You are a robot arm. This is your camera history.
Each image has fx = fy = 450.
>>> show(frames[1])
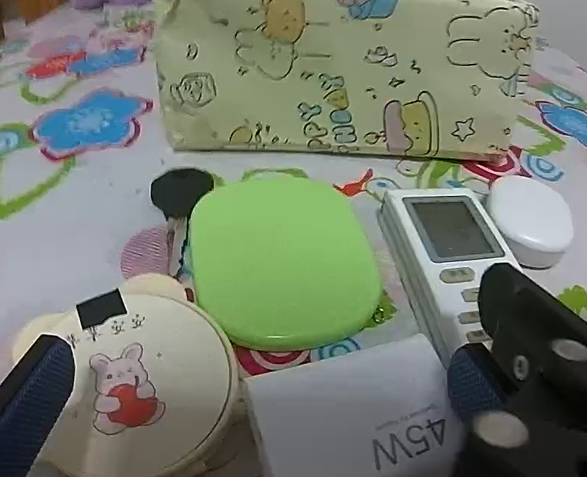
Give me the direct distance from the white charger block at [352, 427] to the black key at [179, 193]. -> 0.144 m.
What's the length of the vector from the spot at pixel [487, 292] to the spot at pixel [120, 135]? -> 0.230 m.
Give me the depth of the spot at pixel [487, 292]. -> 0.111 m.
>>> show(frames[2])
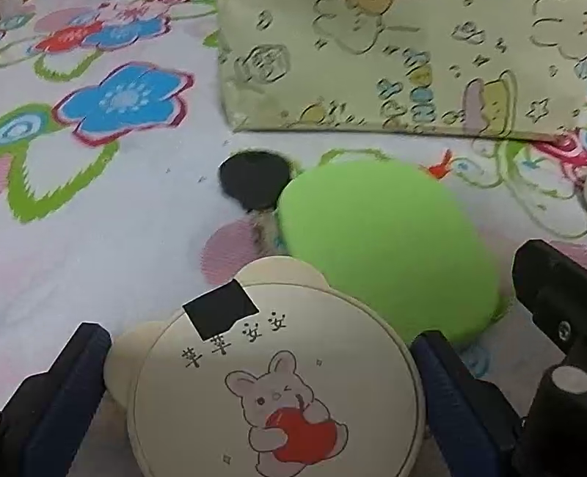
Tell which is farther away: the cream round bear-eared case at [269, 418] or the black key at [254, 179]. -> The black key.
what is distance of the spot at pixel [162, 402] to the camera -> 0.102 m.
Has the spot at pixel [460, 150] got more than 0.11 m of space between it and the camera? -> Yes.
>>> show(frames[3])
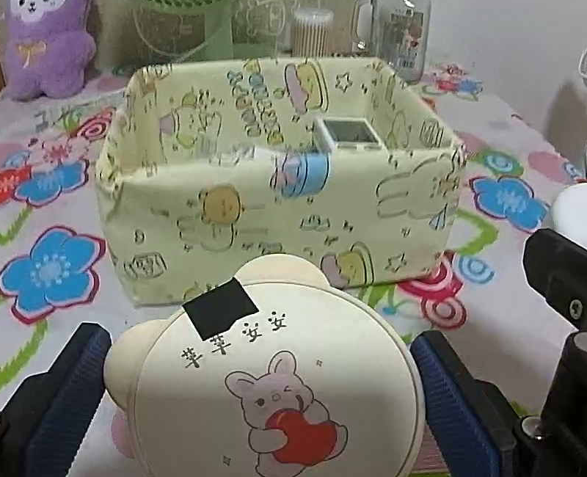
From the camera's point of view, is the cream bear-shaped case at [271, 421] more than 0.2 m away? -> No.
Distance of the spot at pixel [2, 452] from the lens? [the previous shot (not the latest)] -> 0.062 m.
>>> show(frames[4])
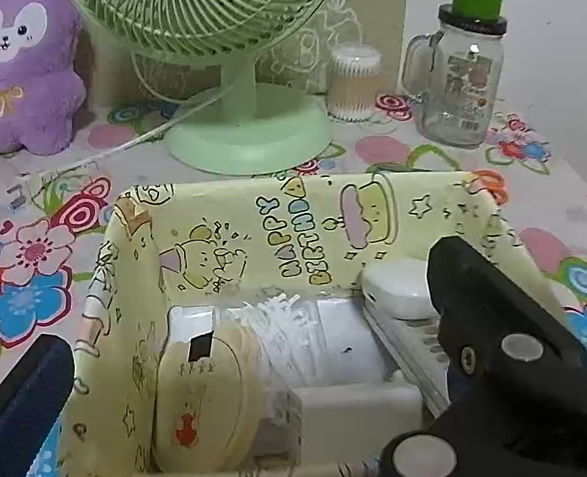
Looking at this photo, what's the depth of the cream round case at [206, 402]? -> 0.190 m.
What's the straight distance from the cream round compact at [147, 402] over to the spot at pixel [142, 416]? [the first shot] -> 0.005 m.
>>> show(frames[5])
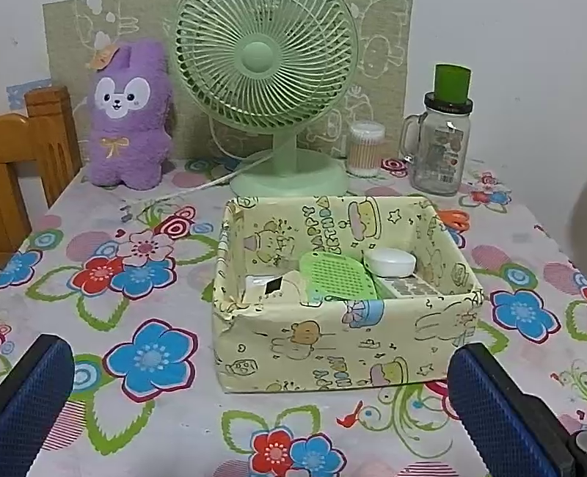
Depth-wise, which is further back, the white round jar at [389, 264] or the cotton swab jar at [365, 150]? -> The cotton swab jar.
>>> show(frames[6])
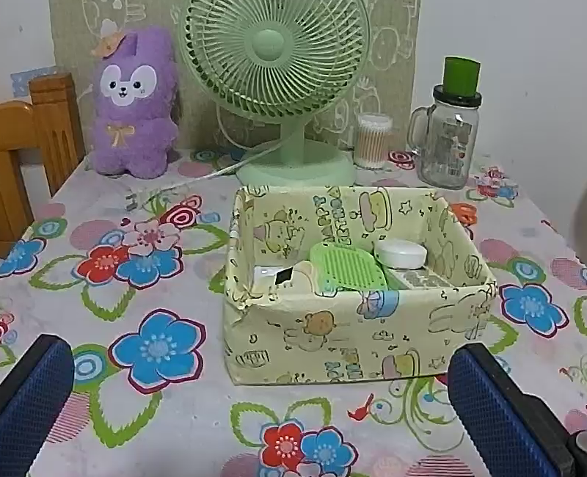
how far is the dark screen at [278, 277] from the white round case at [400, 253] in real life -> 0.112 m.
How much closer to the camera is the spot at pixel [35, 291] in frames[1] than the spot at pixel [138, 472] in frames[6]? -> 0.109 m.
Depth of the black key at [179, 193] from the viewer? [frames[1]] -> 0.213 m.
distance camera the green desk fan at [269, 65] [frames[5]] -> 0.466 m.
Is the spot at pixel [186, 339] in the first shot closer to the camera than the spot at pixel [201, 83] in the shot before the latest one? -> Yes.
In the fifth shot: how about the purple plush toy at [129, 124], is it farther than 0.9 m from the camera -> No.
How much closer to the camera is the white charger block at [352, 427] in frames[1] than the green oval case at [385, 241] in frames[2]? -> 0.054 m.
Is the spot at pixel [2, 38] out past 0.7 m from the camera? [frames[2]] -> No.
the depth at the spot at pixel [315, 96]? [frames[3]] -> 0.347 m.
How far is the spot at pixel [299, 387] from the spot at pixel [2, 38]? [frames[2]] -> 0.425 m.
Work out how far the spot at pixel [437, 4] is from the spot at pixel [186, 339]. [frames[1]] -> 0.181 m.
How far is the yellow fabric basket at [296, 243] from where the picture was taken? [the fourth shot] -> 0.251 m.
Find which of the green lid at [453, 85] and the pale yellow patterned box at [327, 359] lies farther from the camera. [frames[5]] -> The green lid.
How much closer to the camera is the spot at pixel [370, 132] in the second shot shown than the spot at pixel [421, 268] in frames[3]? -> 0.053 m.
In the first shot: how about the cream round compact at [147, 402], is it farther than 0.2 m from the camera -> No.
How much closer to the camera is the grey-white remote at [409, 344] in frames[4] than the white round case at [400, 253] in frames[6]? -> 0.192 m.
